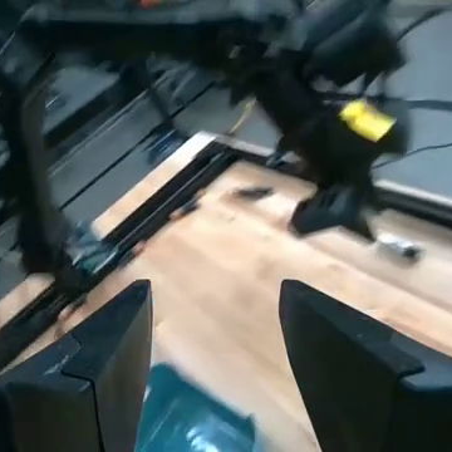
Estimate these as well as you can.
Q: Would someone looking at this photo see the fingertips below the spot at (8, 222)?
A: Yes
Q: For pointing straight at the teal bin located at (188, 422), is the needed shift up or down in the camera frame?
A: Down
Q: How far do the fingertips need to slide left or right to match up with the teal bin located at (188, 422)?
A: 7 millimetres to the left
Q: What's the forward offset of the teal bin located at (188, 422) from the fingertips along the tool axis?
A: Approx. 243 millimetres
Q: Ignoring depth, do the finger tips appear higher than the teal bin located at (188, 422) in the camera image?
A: Yes
